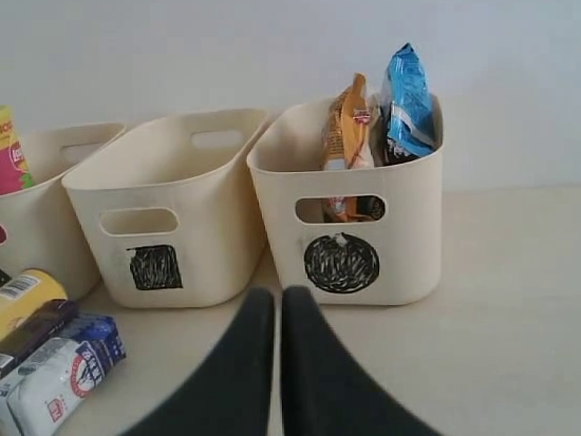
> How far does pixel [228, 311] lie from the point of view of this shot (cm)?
52.3 cm.
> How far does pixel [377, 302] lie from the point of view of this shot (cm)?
48.6 cm.
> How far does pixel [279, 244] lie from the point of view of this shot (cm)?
48.3 cm.
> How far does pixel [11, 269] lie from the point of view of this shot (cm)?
53.2 cm.
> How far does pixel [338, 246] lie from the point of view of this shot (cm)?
46.4 cm.
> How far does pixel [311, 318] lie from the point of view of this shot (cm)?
10.1 cm.
